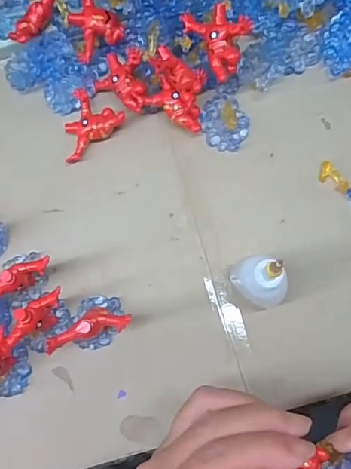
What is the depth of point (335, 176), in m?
0.31
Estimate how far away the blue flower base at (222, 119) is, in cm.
31.7
